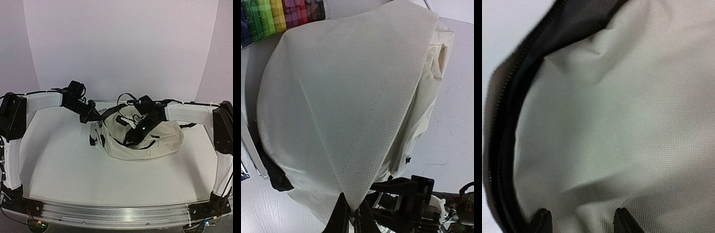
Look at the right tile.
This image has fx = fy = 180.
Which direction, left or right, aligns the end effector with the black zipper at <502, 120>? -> Left
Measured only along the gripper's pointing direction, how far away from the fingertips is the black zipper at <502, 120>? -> Approx. 13.6 cm
